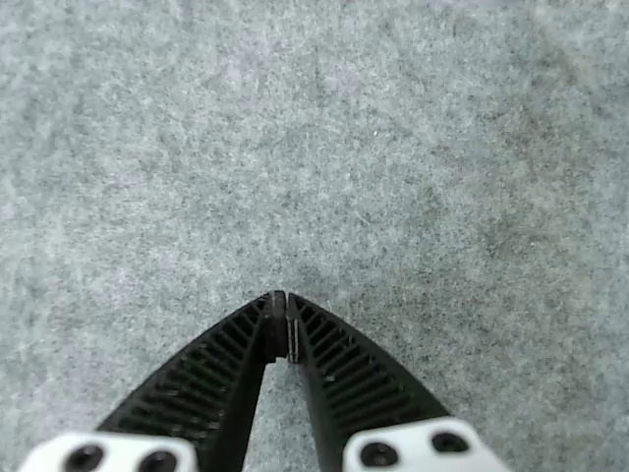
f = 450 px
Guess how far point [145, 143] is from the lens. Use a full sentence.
In this image, the depth of point [145, 143] is roughly 17.7cm.
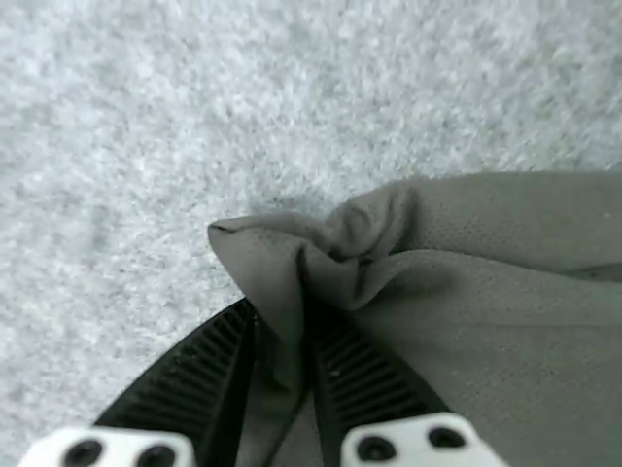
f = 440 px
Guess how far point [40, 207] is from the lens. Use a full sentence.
In this image, the depth of point [40, 207] is roughly 11.7cm.
